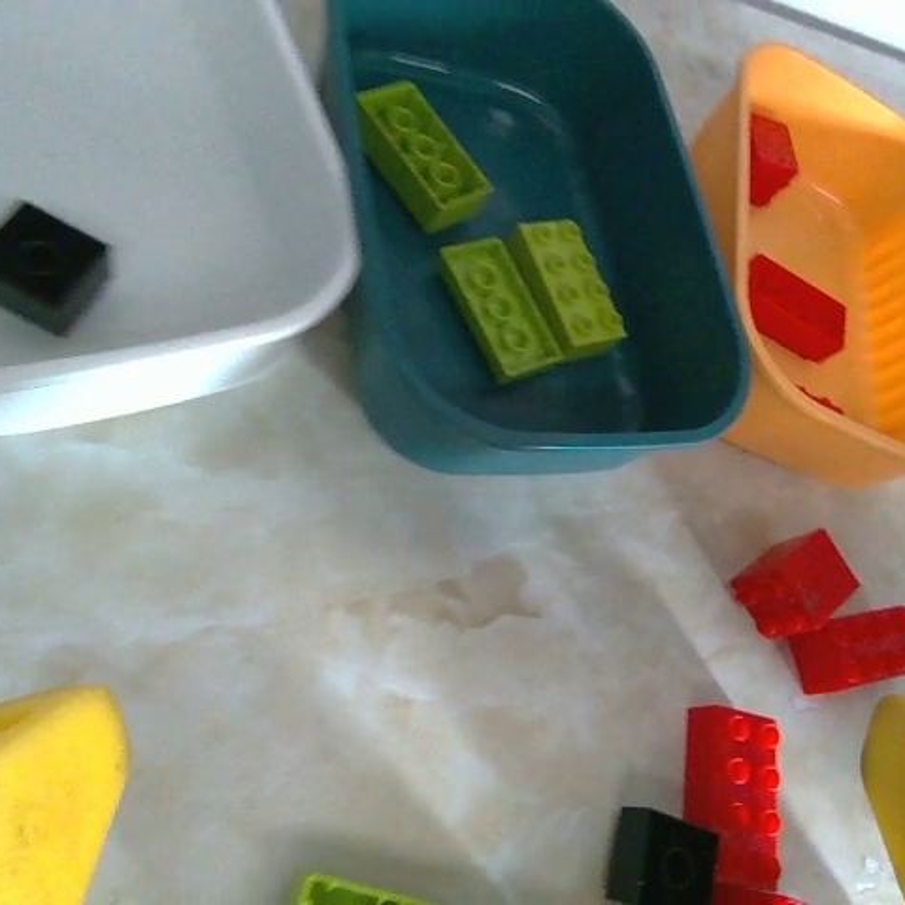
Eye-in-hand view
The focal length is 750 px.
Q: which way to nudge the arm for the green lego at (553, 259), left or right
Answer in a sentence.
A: With the gripper as reference, the green lego at (553, 259) sits to the right.
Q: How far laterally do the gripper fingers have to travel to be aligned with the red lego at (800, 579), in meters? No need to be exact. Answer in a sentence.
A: The lateral move that lines the hand up with the red lego at (800, 579) is 0.13 m right.
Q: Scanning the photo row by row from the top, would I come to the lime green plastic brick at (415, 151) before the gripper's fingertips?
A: Yes.
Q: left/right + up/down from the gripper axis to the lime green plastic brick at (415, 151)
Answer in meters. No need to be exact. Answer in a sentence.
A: In the end effector's frame, pointing the fingers straight at the lime green plastic brick at (415, 151) calls for a shift of 0.04 m left and 0.05 m up.
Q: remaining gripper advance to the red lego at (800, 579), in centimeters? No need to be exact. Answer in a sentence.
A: The along-axis distance from the fingertips to the red lego at (800, 579) works out to 20 cm.
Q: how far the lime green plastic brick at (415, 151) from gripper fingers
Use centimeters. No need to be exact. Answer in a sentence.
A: The straight-line distance between the gripper tips and the lime green plastic brick at (415, 151) is 29 cm.
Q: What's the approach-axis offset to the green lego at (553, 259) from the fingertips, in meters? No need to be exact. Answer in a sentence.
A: Moving straight along its axis, the tool tip reaches the level of the green lego at (553, 259) after 0.27 m.
